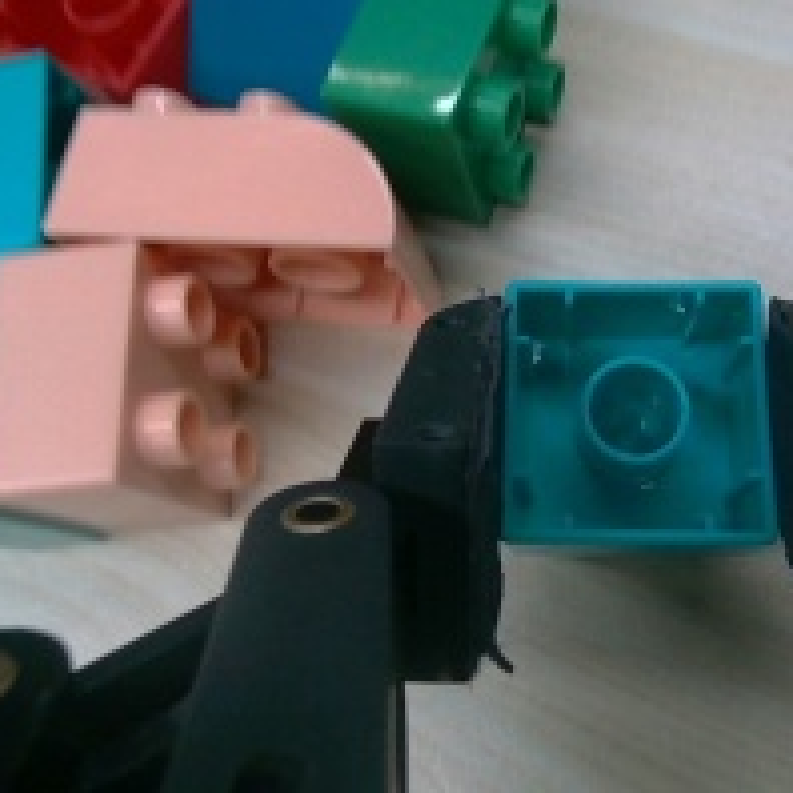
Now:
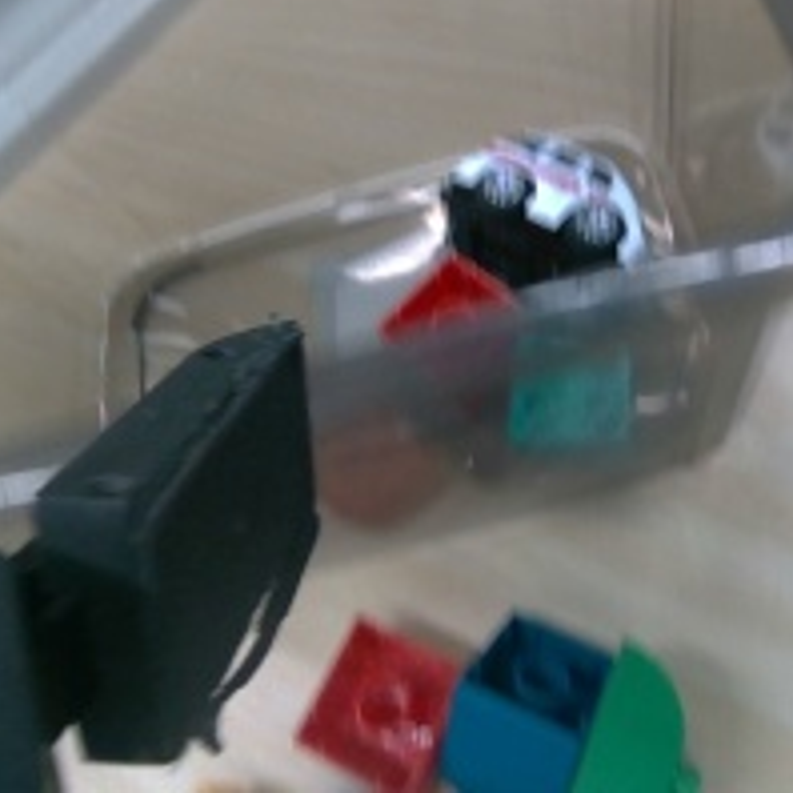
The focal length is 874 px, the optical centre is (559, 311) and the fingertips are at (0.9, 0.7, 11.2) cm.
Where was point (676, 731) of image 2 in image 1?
out of view
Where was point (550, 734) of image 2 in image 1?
out of view
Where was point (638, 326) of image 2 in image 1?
out of view
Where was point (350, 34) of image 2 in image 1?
out of view
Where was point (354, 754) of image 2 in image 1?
[59, 49]
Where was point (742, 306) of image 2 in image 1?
out of view
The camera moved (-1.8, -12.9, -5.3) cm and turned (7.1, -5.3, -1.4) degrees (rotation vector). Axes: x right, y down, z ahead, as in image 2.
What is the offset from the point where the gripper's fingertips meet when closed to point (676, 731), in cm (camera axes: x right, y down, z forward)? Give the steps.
In image 1: out of view, so can't triangulate
Depth by eye ≈ 18.5 cm
Right of the camera = (x − centre x) × depth / focal length = (676 − 559) × 18.5 / 874 = 2.5 cm
Down from the camera = (y − centre y) × depth / focal length = (731 − 311) × 18.5 / 874 = 8.9 cm
Offset = (right, down, depth) − fingertips = (2.5, 8.9, 18.5) − (0.9, 0.7, 11.2) = (1.6, 8.2, 7.3) cm
Between the fingers? no
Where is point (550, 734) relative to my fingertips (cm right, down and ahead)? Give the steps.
In image 1: out of view, so can't triangulate
Depth by eye ≈ 18.8 cm
Right of the camera = (x − centre x) × depth / focal length = (550 − 559) × 18.8 / 874 = -0.2 cm
Down from the camera = (y − centre y) × depth / focal length = (734 − 311) × 18.8 / 874 = 9.1 cm
Offset = (right, down, depth) − fingertips = (-0.2, 9.1, 18.8) − (0.9, 0.7, 11.2) = (-1.1, 8.4, 7.6) cm
Between the fingers? no
